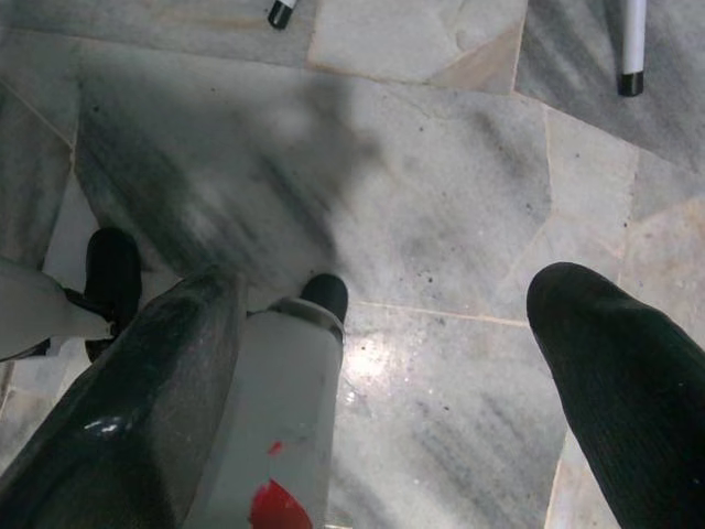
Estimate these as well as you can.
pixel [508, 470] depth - 63.1 cm
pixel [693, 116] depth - 64.8 cm
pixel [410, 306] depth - 63.0 cm
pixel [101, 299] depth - 58.3 cm
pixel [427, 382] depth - 62.9 cm
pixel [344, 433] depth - 62.7 cm
